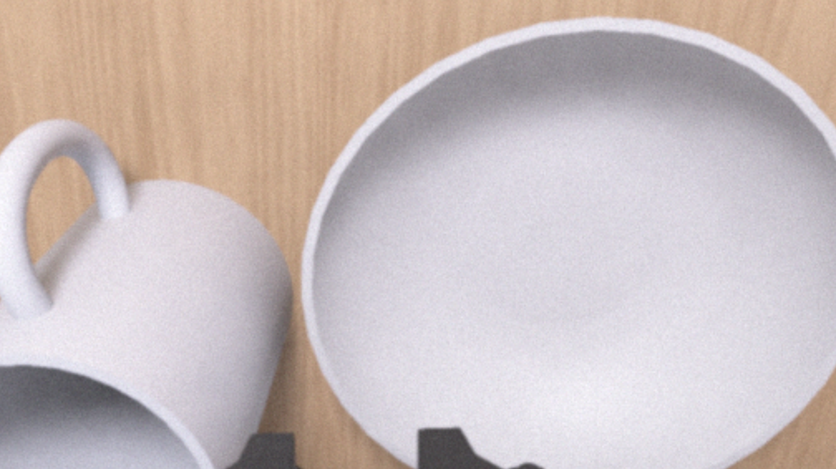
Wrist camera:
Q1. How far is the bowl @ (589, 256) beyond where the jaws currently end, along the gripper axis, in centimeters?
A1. 9.7 centimeters.

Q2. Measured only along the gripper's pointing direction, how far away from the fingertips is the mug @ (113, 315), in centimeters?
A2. 2.8 centimeters.

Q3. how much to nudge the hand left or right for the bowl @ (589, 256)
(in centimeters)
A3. 7.7 centimeters right.

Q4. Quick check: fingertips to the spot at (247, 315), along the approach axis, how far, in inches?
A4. 2.5 inches.

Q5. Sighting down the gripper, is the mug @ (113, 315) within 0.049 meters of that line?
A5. Nope.

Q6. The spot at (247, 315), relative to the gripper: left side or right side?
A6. Left.

